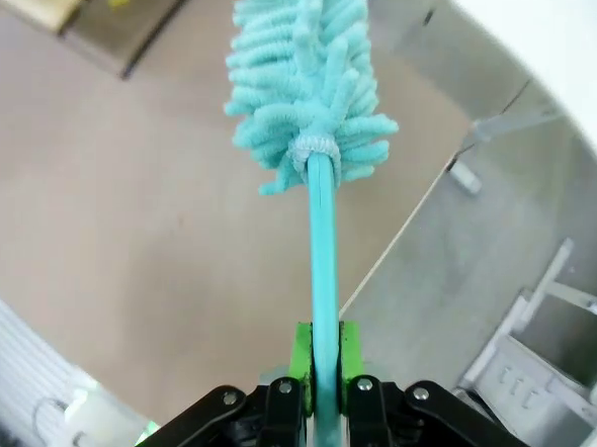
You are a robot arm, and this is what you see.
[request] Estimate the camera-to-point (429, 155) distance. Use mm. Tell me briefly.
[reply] 418 mm.
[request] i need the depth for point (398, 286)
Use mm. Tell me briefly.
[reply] 1317 mm or so.
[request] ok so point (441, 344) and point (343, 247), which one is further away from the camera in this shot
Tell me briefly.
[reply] That would be point (441, 344).
